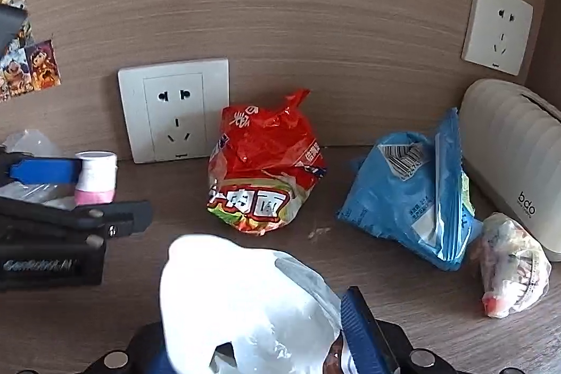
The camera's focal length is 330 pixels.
(1) To push the blue wrapper at 404,196 away from the red snack wrapper at 265,164, which side of the blue wrapper at 404,196 does my hand go on, left or right, from the camera's view?
(A) left
(B) right
Solution: (A) left
(2) To keep a tool well away from the blue wrapper at 404,196, on which side of the red snack wrapper at 265,164 should it wait, left or right in the image?
(A) left
(B) right
Solution: (A) left
